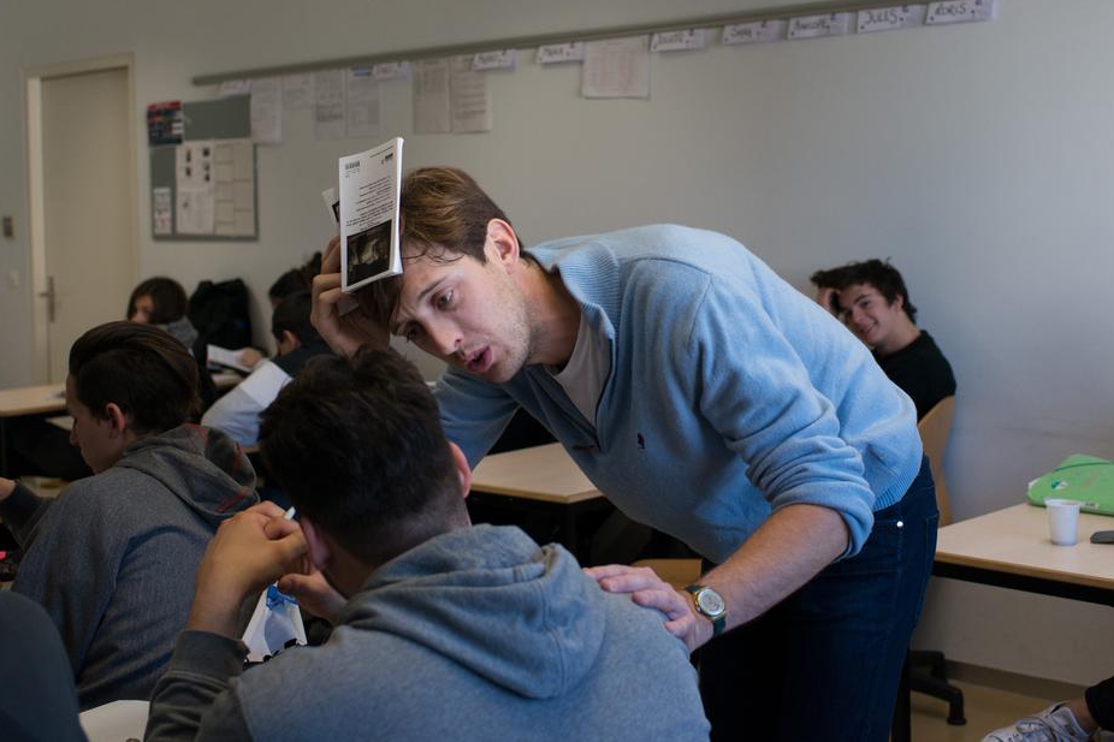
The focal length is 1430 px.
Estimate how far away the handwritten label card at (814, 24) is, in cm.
443.8
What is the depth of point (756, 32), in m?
4.609
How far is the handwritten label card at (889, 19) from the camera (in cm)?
428.1
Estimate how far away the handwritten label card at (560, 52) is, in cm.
521.1
